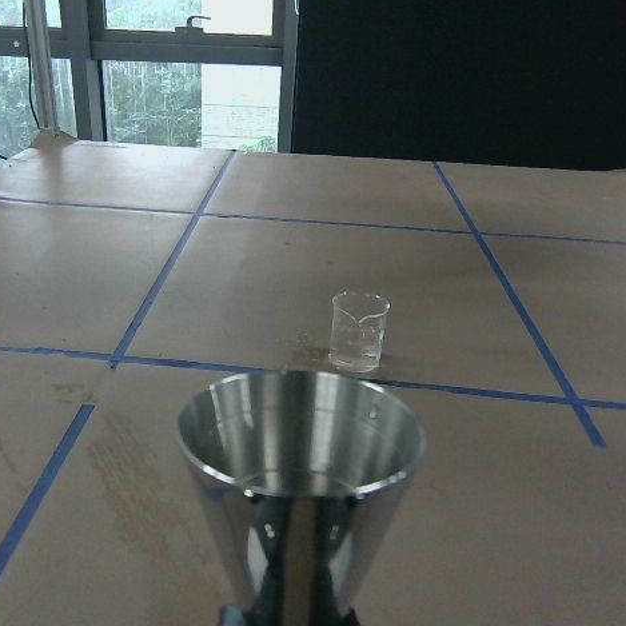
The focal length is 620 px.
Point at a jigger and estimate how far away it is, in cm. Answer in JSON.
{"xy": [279, 526], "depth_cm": 19.0}
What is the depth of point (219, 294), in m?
0.680
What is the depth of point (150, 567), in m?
0.362
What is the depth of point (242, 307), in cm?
65.7
